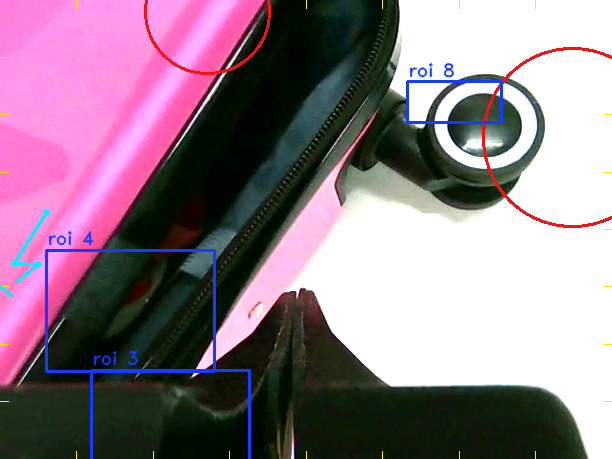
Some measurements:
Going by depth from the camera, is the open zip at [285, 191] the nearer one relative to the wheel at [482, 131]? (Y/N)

Y

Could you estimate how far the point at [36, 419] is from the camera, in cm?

3.3

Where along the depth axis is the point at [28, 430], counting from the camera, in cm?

3.2

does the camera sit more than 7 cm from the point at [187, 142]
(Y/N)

Y

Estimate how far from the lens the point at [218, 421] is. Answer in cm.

4.2

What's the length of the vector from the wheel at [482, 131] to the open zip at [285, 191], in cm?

11.6

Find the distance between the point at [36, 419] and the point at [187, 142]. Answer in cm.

12.0

